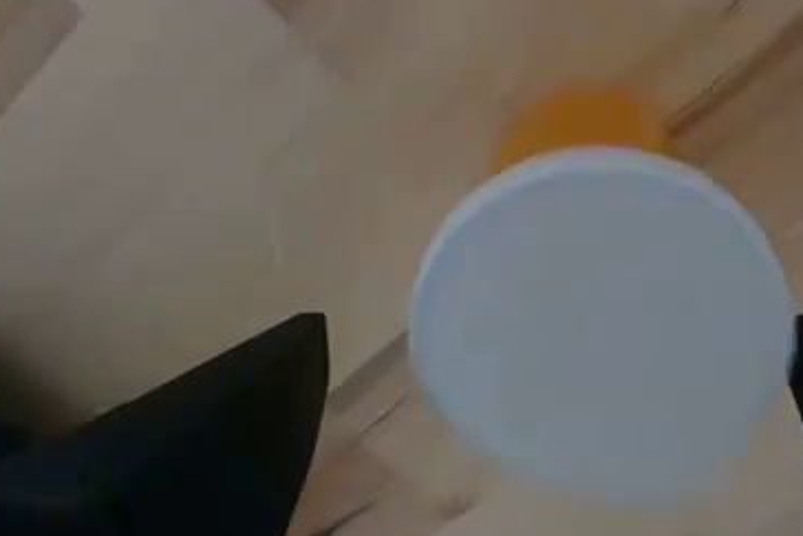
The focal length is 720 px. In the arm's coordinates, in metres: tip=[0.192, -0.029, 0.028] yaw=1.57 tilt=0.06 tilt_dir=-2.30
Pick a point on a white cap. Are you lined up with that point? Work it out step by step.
White cap: pixel (605, 309)
Spot straight below the gripper: (571, 350)
Error right in the image ~ 0.003 m
Error up in the image ~ 0.017 m
Image right, in the arm's axes = (cos(yaw), sin(yaw)) = (cos(1.57), sin(1.57)) = (0.001, 1.000)
Image up, in the arm's axes = (-sin(yaw), cos(yaw)) = (-1.000, 0.001)
Move = error right * image right + error up * image up = 0.003 * (0.001, 1.000) + 0.017 * (-1.000, 0.001) = (-0.017, 0.003) m
Goal = tip + move = (0.192, -0.029) + (-0.017, 0.003) = (0.175, -0.026) m
Distance to move = sqrt((-0.017)**2 + 0.003**2) = 0.017 m
Lined up (within 0.02 m)? 0.017 < 0.02, so yes
